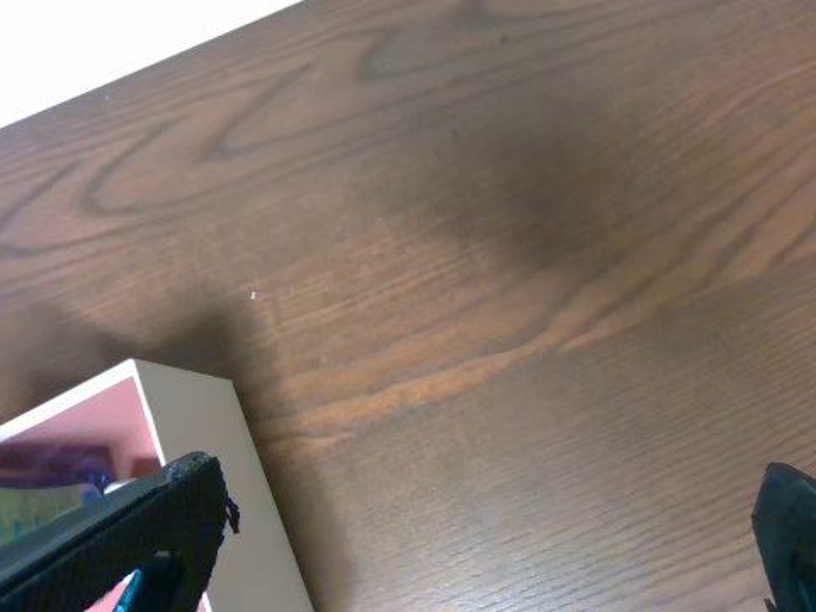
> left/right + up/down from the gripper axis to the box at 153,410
16.8 centimetres left, 9.4 centimetres down.
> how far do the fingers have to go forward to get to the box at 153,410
Approx. 15.8 centimetres.
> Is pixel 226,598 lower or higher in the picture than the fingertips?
Lower.
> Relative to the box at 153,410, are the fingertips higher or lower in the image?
Lower.
